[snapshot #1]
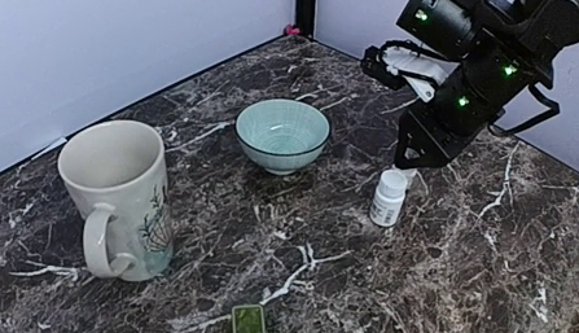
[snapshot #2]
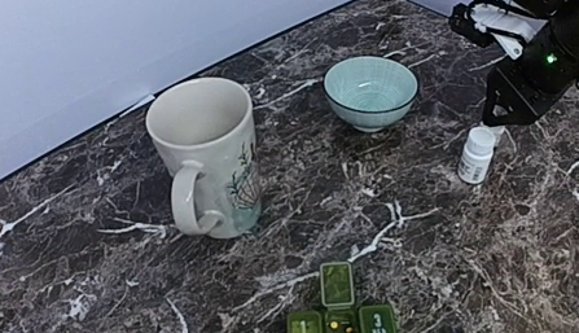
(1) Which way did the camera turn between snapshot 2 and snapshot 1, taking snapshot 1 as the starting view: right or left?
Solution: Left.
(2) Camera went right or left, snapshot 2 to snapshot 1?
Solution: Right.
